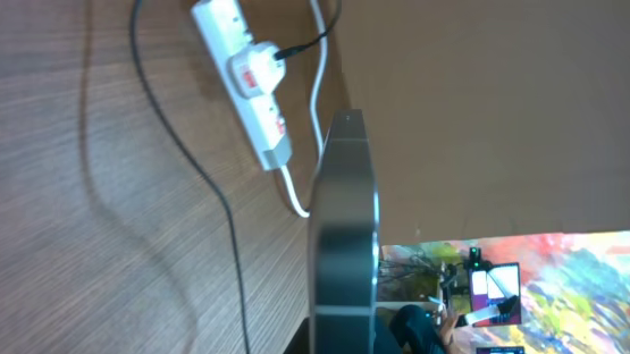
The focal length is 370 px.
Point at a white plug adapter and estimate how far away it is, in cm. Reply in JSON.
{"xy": [252, 72], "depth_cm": 39.0}
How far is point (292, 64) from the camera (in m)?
0.58
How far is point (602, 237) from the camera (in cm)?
223.5
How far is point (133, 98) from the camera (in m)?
0.30
